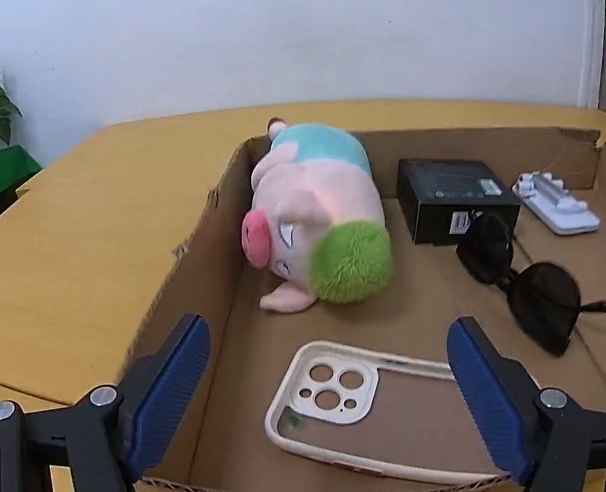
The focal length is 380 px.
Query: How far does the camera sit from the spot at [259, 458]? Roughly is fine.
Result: It's 0.17m away.
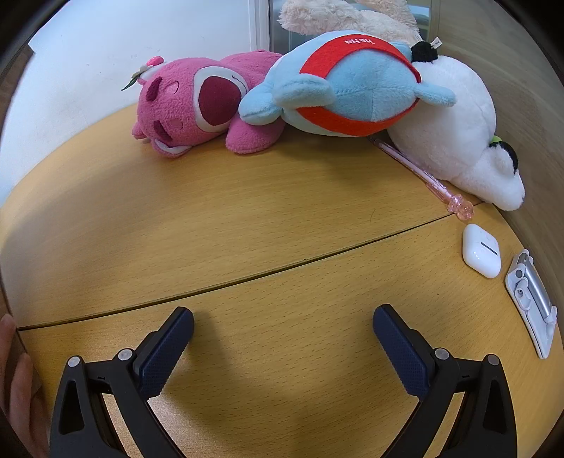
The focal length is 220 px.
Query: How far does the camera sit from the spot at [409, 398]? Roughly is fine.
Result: It's 0.08m away.
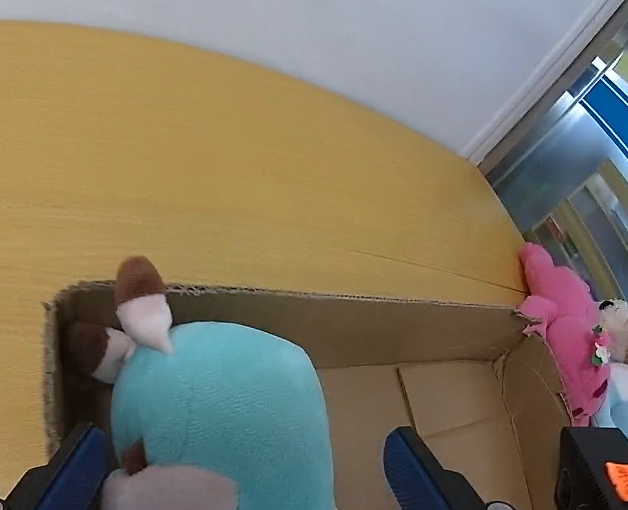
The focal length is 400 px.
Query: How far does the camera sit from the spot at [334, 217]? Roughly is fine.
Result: It's 0.41m away.
